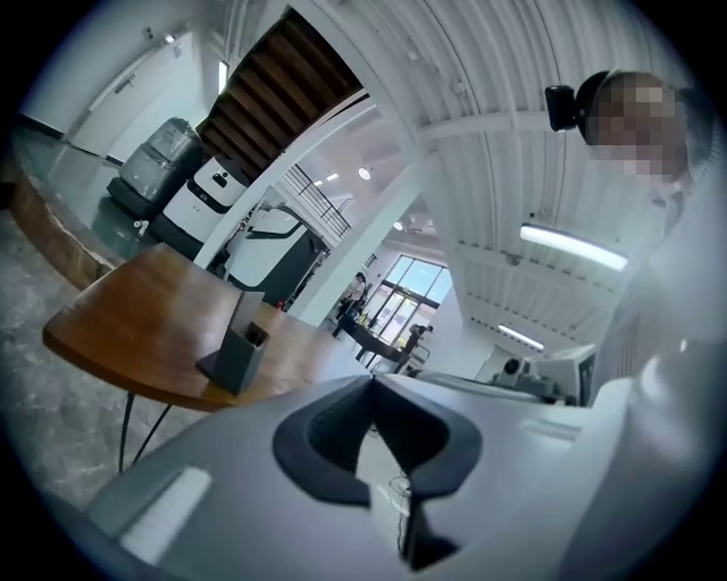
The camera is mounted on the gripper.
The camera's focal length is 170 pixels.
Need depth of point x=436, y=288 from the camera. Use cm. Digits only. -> 614.6
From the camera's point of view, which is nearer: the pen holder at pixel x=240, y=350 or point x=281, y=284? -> pen holder at pixel x=240, y=350
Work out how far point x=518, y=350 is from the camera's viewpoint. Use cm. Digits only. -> 384.0
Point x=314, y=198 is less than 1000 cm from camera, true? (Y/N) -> Y
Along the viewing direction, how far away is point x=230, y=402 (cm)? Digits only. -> 20.0
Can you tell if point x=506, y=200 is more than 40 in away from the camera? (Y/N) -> Y
